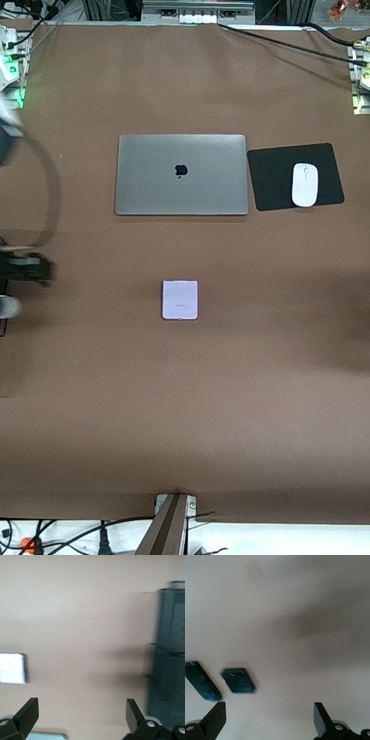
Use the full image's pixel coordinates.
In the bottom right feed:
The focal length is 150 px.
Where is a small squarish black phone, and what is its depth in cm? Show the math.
Location: (238, 680)
Opposite edges: (224, 680), (251, 680)
Size in pixels = 251 - 224 = 27 px
True size ≈ 7.3 cm
Depth = focal length · true size / size in pixels = 150 · 7.3 / 27 = 40.6 cm
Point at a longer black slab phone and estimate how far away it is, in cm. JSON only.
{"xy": [199, 681], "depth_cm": 42.9}
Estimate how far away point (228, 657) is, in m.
0.360
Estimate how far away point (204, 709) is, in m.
0.552
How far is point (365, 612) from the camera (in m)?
0.232
